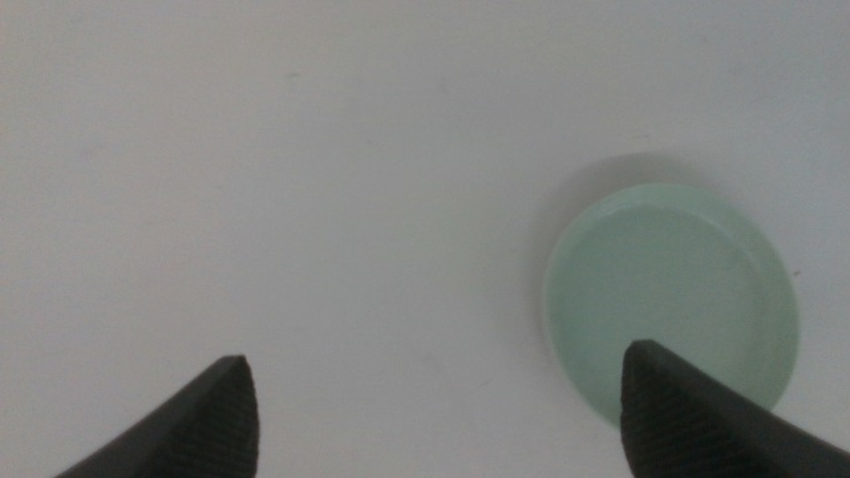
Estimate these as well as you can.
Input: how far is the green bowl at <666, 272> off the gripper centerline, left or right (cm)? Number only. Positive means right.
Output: 17.7
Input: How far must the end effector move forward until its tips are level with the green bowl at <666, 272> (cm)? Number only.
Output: 31.4
